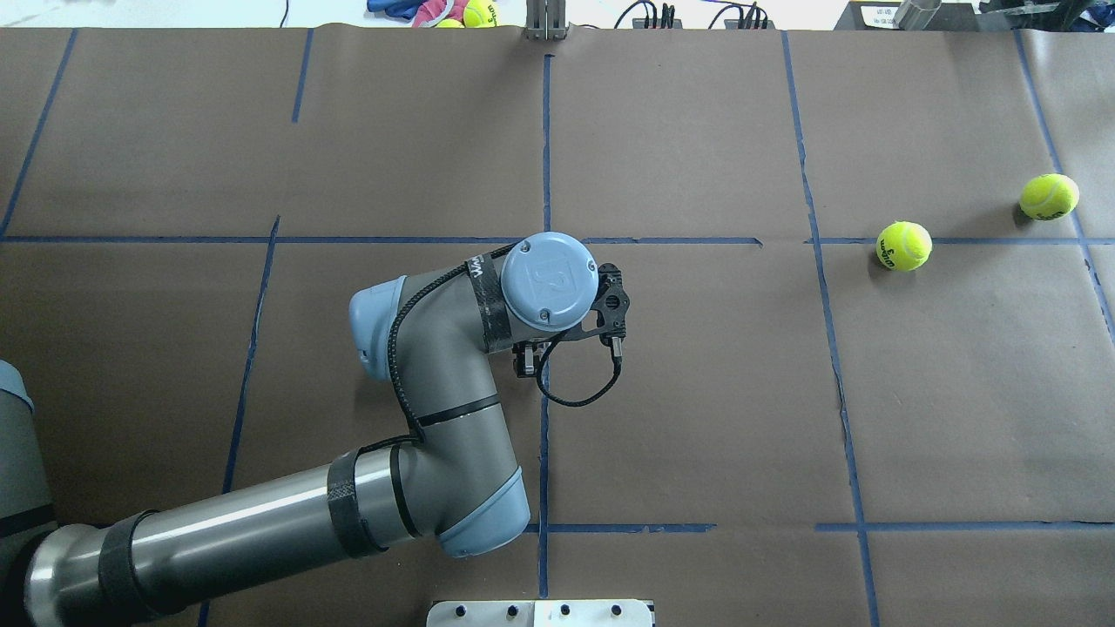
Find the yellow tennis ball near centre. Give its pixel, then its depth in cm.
(901, 246), 83.6 cm
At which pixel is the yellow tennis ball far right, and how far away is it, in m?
(1050, 196), 0.871 m
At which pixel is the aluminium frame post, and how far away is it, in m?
(545, 19), 0.992 m
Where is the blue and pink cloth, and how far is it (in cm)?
(425, 14), 116.5 cm
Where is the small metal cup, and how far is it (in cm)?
(910, 15), 107.8 cm
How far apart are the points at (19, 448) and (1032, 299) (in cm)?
117.0
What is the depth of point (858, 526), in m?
0.760
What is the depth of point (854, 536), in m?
0.756
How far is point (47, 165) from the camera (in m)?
0.932
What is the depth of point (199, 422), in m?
0.796
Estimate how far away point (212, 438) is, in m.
0.790
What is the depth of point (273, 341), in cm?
83.4
